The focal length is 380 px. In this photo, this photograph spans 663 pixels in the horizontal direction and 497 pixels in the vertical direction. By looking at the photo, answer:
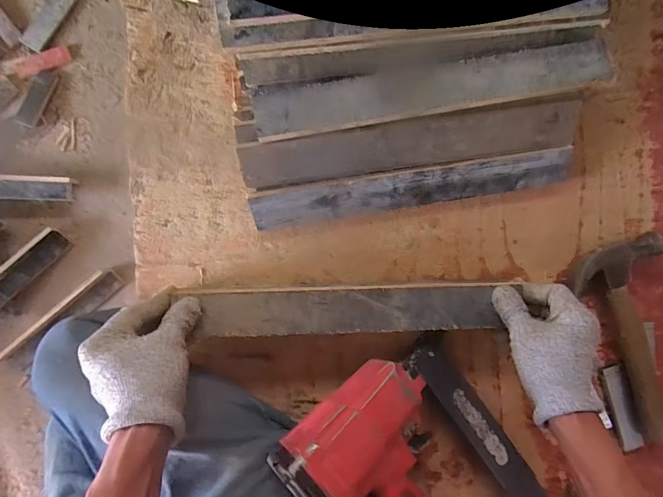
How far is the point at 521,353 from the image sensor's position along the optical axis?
1.129 feet

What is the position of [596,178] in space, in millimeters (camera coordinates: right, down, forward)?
(325, -86, 446)

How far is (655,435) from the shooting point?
45.8 centimetres

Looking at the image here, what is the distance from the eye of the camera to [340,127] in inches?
15.21

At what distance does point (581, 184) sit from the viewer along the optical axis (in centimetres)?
44.6

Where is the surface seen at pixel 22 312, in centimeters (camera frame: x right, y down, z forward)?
(-87.6, 18.1, 113.8)

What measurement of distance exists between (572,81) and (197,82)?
1.358 feet

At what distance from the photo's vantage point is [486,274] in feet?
1.490

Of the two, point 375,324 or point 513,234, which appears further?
point 513,234

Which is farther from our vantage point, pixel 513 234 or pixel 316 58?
pixel 513 234

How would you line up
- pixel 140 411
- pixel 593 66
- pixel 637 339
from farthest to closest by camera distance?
pixel 637 339 > pixel 593 66 > pixel 140 411

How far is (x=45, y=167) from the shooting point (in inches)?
43.41

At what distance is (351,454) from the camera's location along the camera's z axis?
347 millimetres

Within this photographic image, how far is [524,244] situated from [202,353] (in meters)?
0.407

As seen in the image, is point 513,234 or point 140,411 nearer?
point 140,411

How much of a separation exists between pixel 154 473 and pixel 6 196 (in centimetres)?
108.1

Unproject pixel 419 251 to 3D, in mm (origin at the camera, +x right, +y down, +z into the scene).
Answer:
(108, 3, 457)

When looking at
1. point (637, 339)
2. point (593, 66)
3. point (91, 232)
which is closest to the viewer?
point (593, 66)

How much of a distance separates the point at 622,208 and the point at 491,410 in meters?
0.296

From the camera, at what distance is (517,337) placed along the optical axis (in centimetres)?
35.0

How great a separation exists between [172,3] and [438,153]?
0.363m

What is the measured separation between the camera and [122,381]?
325 mm

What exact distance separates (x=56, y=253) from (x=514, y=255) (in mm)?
1199
